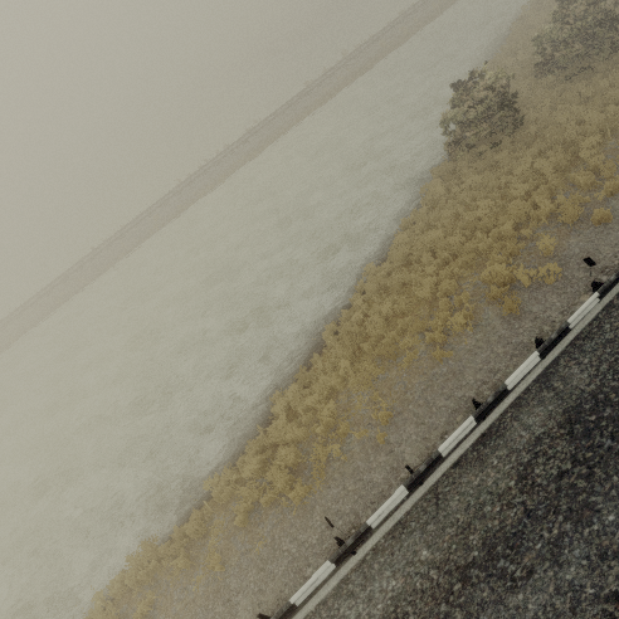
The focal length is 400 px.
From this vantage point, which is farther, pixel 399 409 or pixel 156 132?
pixel 156 132

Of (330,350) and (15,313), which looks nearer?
(330,350)

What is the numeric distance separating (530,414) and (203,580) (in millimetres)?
8675

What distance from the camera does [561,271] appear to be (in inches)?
418

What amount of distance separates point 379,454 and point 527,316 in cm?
521

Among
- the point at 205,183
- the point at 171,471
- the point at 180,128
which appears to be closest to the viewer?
the point at 171,471

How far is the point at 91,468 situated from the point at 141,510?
178 inches

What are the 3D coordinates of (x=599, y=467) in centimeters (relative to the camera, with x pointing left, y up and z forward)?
(-529, -286, 727)

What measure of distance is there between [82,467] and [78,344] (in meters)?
11.6

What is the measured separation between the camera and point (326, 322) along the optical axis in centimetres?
1458

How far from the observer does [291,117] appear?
33045 millimetres

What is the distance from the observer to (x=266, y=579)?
9.43m

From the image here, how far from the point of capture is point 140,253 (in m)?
31.8

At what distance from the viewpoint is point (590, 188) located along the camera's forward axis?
11723 mm

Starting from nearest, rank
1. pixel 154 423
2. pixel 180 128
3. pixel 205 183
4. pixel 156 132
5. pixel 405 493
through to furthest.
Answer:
pixel 405 493
pixel 154 423
pixel 205 183
pixel 180 128
pixel 156 132

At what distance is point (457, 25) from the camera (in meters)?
29.6

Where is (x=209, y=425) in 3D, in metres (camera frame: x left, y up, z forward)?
(3.48, -4.04, 14.40)

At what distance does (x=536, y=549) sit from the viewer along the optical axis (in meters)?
7.02

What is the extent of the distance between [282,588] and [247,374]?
24.1 ft

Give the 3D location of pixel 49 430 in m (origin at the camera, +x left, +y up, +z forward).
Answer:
(12.70, -5.90, 20.47)

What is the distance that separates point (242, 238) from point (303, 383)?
44.0 feet

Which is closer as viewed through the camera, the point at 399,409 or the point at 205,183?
the point at 399,409

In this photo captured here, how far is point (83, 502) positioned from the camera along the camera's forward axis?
15406 millimetres
